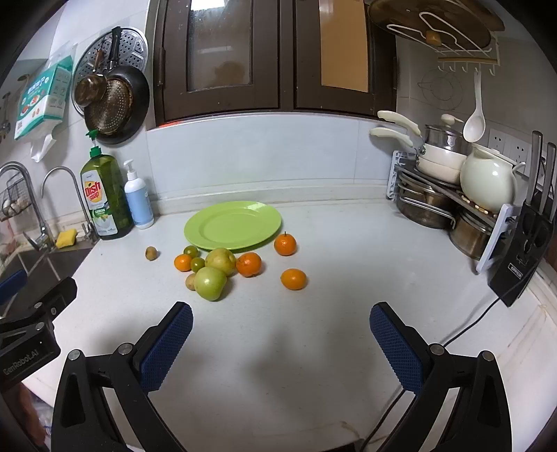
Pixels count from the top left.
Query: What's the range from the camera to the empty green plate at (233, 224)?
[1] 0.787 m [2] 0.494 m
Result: 2
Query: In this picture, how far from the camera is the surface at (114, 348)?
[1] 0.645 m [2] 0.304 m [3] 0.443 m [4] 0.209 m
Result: 4
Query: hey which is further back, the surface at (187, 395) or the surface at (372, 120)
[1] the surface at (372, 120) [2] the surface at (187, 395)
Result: 1
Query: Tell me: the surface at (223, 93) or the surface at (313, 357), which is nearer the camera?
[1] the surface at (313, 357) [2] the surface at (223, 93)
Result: 1
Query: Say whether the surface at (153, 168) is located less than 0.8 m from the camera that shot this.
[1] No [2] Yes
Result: 2
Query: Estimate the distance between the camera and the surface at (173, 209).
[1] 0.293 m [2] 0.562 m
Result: 2
